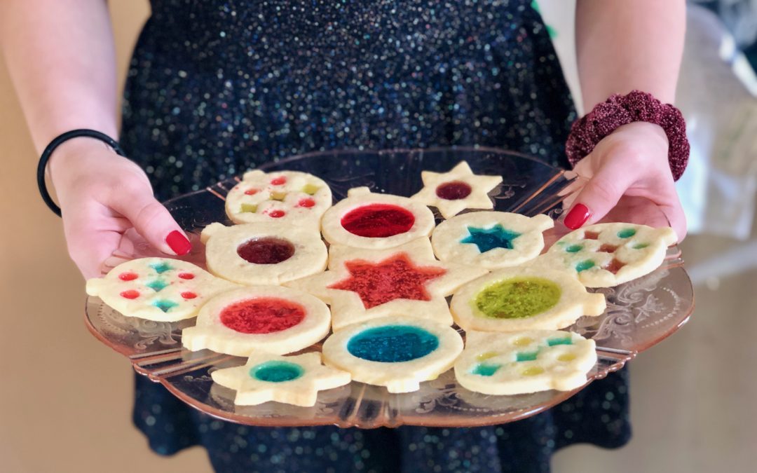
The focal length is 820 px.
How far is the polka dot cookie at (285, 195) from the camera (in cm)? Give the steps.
Edges: (225, 197), (332, 203)
Actual size ~ 9.9 cm
Size in pixels = sqrt((332 - 225)**2 + (203 - 197)**2) = 107 px
Depth = focal length * actual size / size in pixels = 820 * 9.9 / 107 = 75.9 cm
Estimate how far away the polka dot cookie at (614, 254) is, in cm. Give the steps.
Edges: (539, 255), (666, 254)
Actual size ~ 9.8 cm
Size in pixels = sqrt((666 - 539)**2 + (255 - 254)**2) = 127 px
Depth = focal length * actual size / size in pixels = 820 * 9.8 / 127 = 63.3 cm
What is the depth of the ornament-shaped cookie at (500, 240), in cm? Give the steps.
Edges: (430, 240), (544, 240)
Actual size ~ 9.4 cm
Size in pixels = 544 - 430 = 114 px
Depth = focal length * actual size / size in pixels = 820 * 9.4 / 114 = 67.6 cm
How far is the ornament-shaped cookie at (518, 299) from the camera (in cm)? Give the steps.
Edges: (449, 303), (605, 297)
Actual size ~ 11.2 cm
Size in pixels = sqrt((605 - 449)**2 + (303 - 297)**2) = 156 px
Depth = focal length * actual size / size in pixels = 820 * 11.2 / 156 = 58.9 cm
